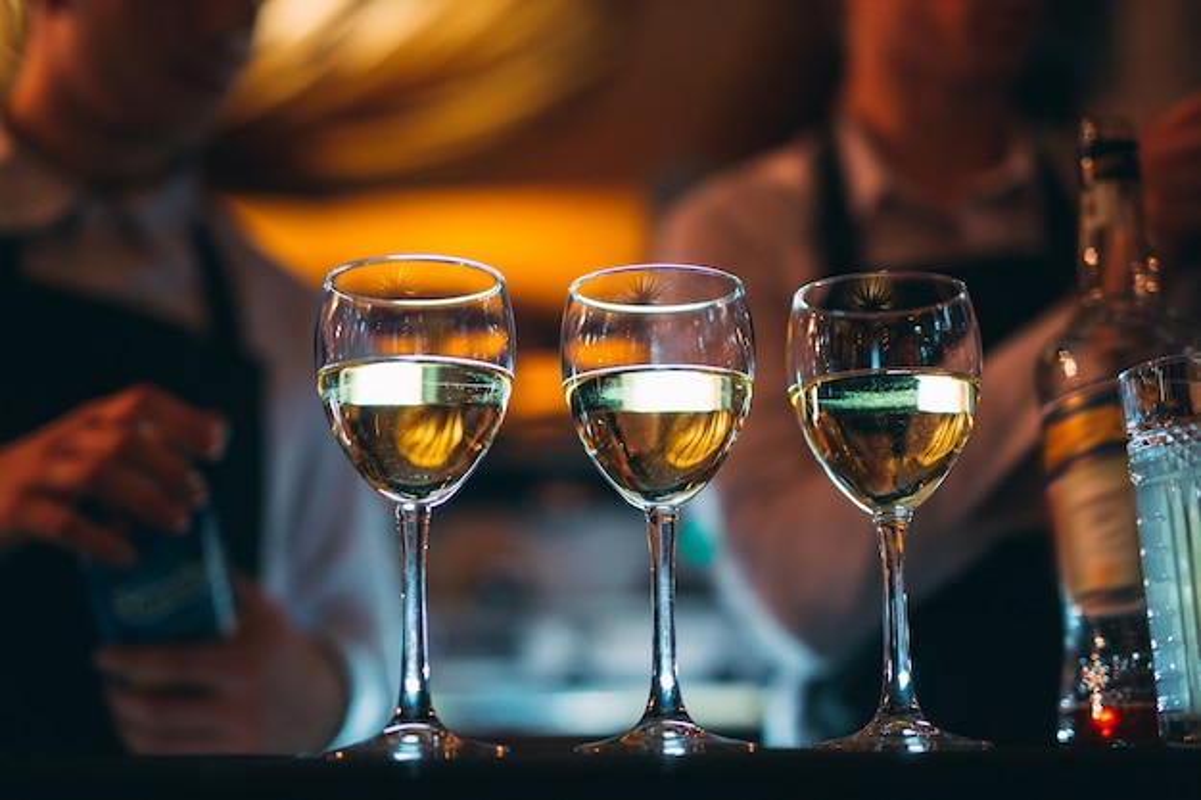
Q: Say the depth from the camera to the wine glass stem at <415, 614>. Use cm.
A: It's roughly 85.3 cm from the lens.
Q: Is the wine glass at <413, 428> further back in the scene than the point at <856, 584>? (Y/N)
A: N.
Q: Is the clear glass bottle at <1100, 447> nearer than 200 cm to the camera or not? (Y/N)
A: Y.
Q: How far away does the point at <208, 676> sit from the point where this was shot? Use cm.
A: Close to 126.6 cm.
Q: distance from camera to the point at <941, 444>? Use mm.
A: Somewhere near 893 mm.
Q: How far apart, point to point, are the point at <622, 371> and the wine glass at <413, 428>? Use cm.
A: Estimated: 8.7 cm.
